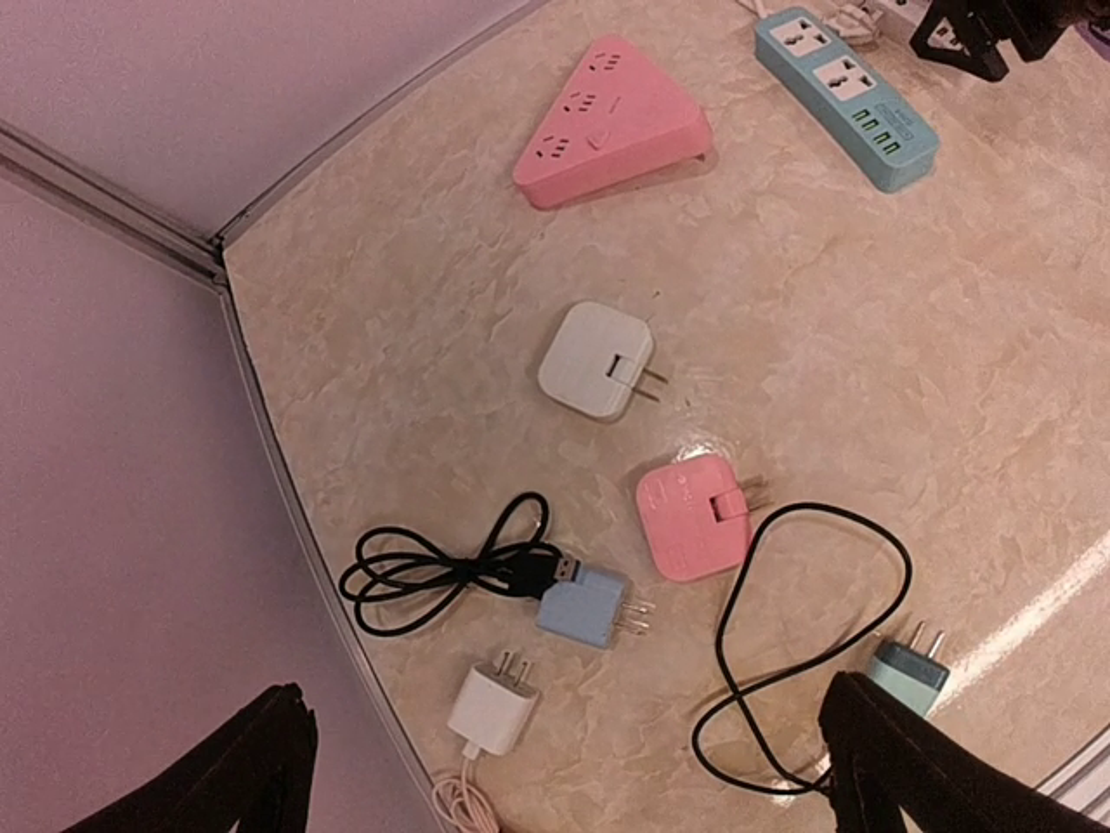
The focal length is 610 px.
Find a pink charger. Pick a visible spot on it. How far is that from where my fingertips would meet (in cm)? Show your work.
Where the fingertips would meet: at (564, 720), depth ≈ 9.4 cm
Pink charger: at (696, 519), depth ≈ 32.9 cm
Forward = object depth - fingertip depth = 32.9 - 9.4 = 23.5 cm
Right of the fingertips ≈ 7.5 cm
Down from the fingertips ≈ 0.5 cm
Distance = sqrt(forward^2 + right^2 + down^2) = sqrt(23.5^2 + 7.5^2 + 0.5^2) = 24.7 cm
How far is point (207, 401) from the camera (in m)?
0.451
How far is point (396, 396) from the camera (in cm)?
42.1
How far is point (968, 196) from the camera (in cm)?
32.7
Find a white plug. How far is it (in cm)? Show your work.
Position in the image: (599, 354)
Edge pixels: (585, 414), (627, 315)
Span in pixels = sqrt((627 - 585)^2 + (414 - 315)^2) = 108 px
True span ≈ 6.5 cm
Distance = focal length * true span / span in pixels = 610 * 6.5 / 108 = 36.7 cm
